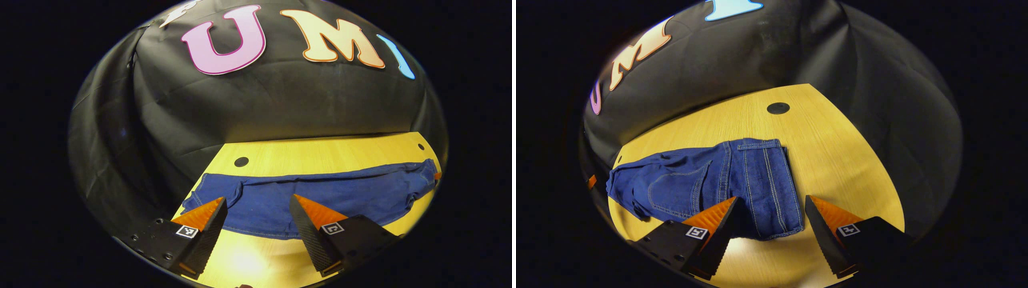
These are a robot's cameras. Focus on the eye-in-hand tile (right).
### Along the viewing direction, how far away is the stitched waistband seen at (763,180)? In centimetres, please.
about 16.5 cm

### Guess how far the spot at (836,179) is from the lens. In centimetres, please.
about 16.0 cm

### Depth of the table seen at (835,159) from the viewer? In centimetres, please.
about 17.9 cm

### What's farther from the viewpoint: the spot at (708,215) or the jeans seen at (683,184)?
the jeans seen at (683,184)

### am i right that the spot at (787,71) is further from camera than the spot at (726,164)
yes

